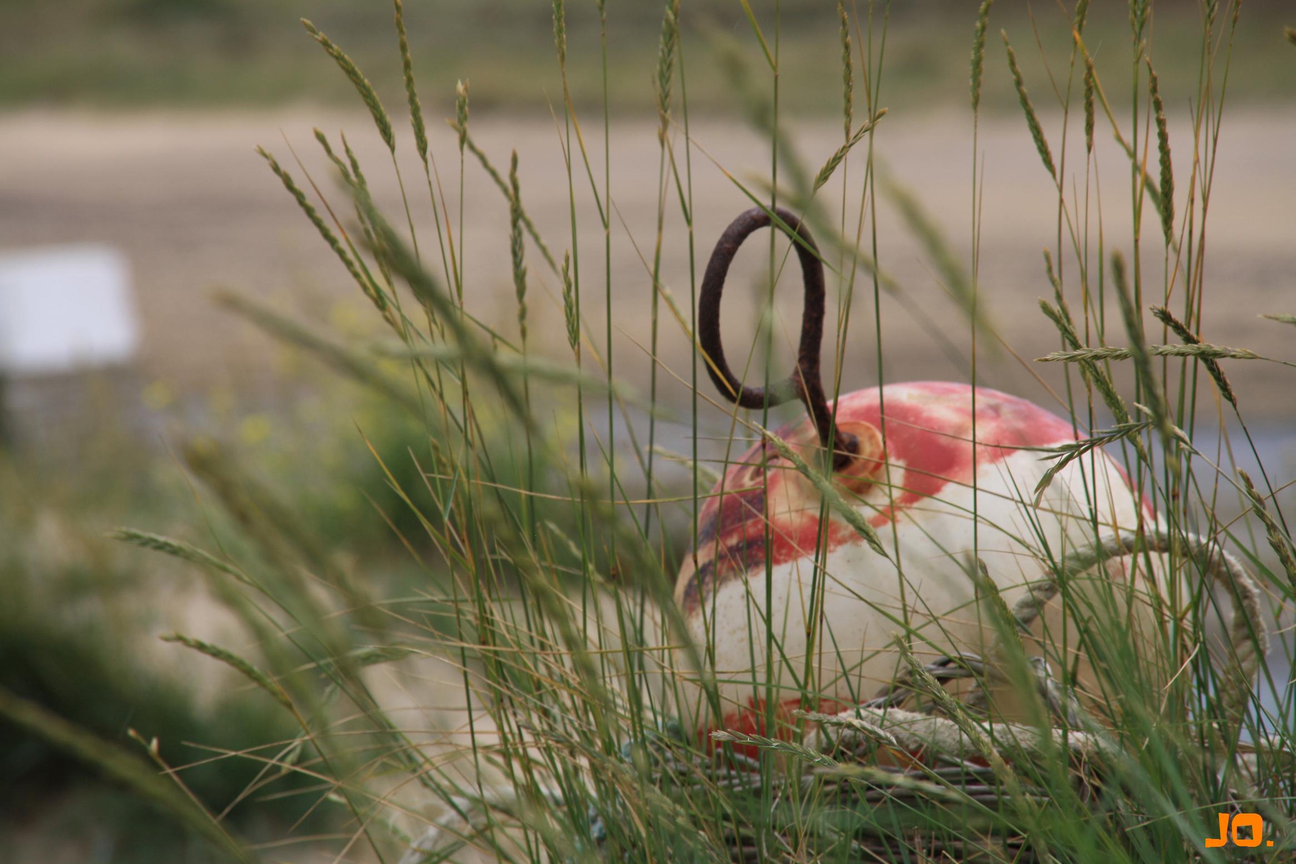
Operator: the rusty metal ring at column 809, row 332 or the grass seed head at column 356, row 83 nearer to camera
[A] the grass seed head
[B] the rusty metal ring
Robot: A
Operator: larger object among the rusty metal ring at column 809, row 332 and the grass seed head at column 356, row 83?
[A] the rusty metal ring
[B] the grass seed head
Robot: A
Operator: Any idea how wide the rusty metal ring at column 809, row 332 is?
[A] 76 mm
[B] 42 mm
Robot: A
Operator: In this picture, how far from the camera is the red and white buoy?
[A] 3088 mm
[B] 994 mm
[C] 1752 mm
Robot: B
